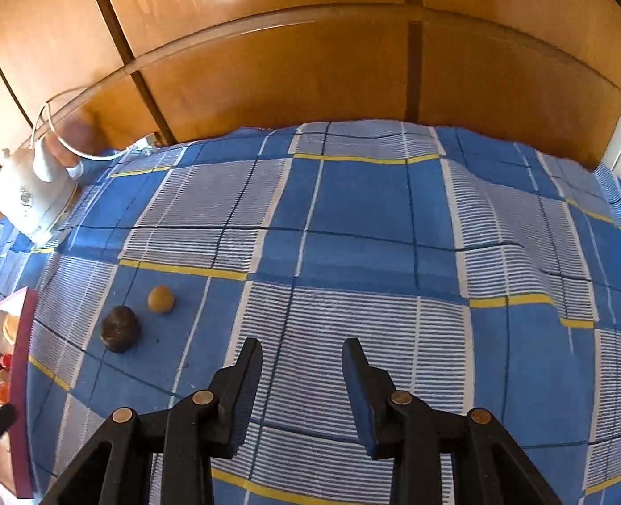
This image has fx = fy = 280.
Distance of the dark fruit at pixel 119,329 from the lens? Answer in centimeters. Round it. roughly 19 centimeters
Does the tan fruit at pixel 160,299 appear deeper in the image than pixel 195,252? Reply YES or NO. NO
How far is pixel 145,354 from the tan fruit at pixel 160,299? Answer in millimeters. roughly 52 millimeters
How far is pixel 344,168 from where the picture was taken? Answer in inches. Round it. roughly 11 inches
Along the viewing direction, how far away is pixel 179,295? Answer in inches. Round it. roughly 9 inches
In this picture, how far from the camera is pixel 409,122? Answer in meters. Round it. roughly 0.34 meters
